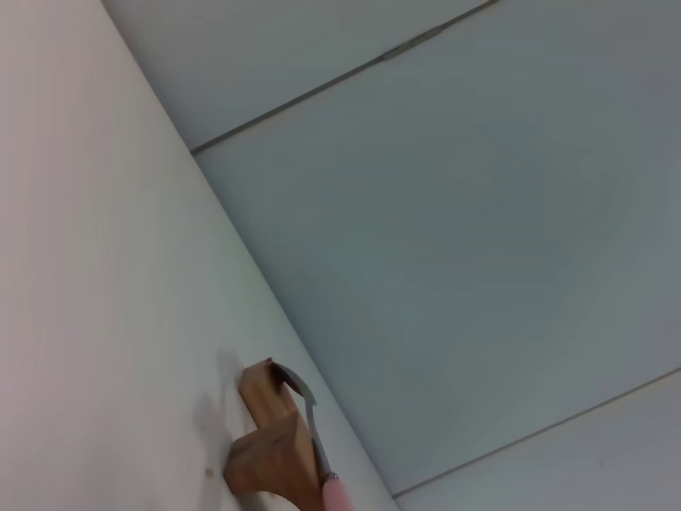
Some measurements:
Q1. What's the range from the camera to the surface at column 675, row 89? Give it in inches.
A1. Around 20.7 inches.

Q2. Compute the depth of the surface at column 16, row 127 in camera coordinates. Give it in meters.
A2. Somewhere near 0.211 meters.

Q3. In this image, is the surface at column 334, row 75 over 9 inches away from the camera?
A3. Yes.

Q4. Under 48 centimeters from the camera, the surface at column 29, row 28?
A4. Yes.

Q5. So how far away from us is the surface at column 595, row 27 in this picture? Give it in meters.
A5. That's 0.501 meters.

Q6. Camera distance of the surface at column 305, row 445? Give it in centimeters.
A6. Maybe 24.8 centimeters.

